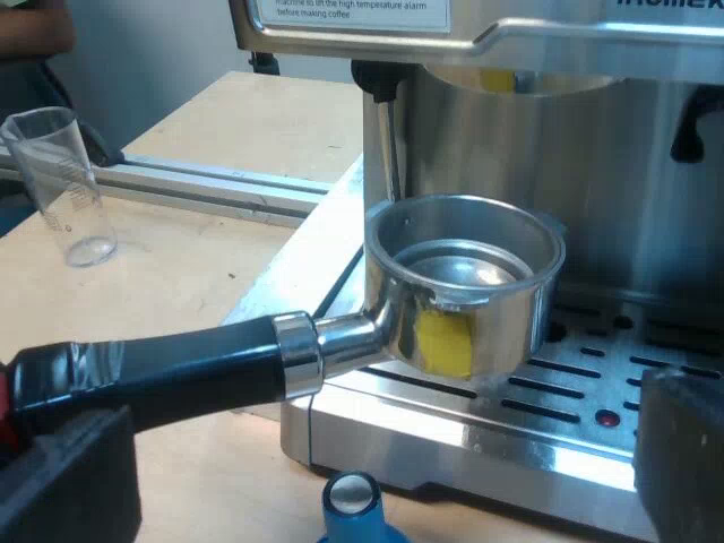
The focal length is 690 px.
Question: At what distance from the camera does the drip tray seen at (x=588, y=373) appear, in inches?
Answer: The drip tray seen at (x=588, y=373) sits about 13.8 in away.

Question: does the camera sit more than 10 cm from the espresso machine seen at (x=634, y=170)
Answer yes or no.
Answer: yes

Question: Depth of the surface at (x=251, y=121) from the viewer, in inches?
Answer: The surface at (x=251, y=121) sits about 28.9 in away.

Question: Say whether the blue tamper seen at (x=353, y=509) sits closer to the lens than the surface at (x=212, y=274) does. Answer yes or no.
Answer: yes

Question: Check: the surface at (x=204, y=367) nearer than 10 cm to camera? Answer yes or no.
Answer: no

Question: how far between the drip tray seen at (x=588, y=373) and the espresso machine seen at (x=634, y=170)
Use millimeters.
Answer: Looks like 105 mm.

